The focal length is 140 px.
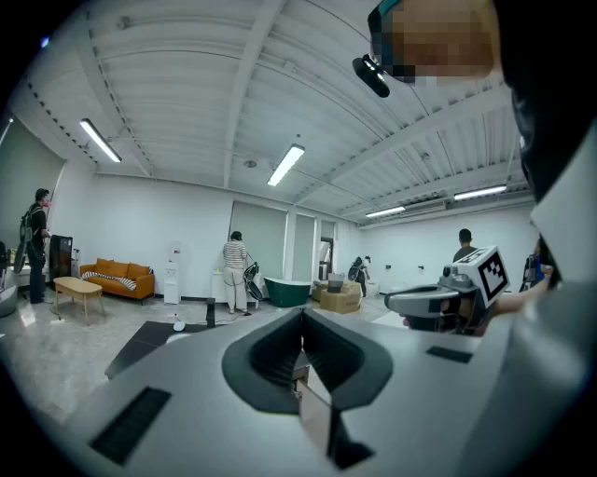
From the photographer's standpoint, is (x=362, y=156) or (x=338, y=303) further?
(x=338, y=303)

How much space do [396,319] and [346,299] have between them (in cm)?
156.8

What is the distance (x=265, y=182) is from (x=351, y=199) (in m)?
2.384

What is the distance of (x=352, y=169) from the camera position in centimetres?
215.2

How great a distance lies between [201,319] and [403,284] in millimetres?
5317

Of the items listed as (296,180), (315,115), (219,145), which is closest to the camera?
(315,115)

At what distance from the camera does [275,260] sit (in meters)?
3.775

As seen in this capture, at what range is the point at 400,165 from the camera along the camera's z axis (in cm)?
202.5

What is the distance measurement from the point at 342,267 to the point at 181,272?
4730 mm

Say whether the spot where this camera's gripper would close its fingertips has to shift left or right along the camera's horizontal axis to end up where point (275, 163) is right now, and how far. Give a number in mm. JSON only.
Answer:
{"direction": "left", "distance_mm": 436}

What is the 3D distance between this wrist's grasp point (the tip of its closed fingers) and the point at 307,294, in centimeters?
347.6

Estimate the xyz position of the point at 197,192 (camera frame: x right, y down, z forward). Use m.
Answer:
(-2.401, -1.132, 2.835)

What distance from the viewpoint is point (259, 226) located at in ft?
11.925

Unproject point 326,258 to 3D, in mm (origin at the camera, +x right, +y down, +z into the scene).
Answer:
(938, 640, 4763)

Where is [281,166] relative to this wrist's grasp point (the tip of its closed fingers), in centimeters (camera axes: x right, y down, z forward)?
(-27.4, -118.2, 189.2)

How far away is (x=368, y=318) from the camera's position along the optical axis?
100.76 inches

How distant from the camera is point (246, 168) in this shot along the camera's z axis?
8.516 feet

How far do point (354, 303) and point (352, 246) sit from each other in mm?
2616

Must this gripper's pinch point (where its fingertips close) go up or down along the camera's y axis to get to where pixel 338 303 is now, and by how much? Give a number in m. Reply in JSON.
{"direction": "down", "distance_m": 1.255}

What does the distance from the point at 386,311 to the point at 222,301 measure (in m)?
3.675

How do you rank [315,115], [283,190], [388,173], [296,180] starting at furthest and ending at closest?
[283,190]
[296,180]
[388,173]
[315,115]

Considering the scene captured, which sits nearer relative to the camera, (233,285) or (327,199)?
(233,285)

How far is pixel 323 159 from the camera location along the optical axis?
2.261 metres

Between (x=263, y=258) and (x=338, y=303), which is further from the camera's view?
(x=263, y=258)

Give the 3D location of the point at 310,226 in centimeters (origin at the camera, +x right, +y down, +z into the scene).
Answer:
(36.4, -41.6, 443.8)

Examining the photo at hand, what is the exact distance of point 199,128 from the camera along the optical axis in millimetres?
1464

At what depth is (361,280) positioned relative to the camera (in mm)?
4073
